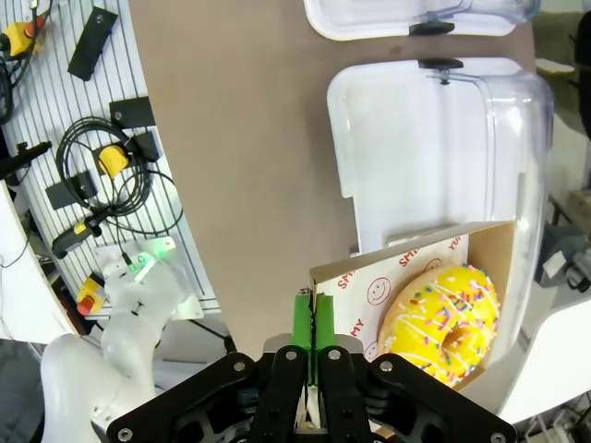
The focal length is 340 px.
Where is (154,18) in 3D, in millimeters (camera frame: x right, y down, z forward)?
(-205, -295, 376)

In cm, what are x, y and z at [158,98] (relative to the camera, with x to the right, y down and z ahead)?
(-20.6, -18.9, 43.3)

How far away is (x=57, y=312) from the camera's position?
764mm

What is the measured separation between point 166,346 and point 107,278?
1700 millimetres

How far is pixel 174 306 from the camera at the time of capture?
2.366 feet

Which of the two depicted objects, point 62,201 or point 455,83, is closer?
point 455,83

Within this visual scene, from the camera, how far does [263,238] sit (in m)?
0.54

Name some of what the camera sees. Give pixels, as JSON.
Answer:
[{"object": "cardboard tray", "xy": [392, 277]}, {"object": "yellow sprinkled donut", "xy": [441, 318]}]

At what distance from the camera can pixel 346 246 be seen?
1.784 ft

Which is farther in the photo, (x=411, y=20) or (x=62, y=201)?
(x=62, y=201)

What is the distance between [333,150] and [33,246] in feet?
2.73

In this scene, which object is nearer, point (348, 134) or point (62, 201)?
point (348, 134)

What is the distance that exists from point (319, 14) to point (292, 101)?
0.413 ft

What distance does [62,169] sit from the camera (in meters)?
0.61

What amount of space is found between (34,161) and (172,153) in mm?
471

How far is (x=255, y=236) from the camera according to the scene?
1.761 ft

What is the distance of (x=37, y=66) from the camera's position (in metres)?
0.52

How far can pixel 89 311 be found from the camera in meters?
0.73
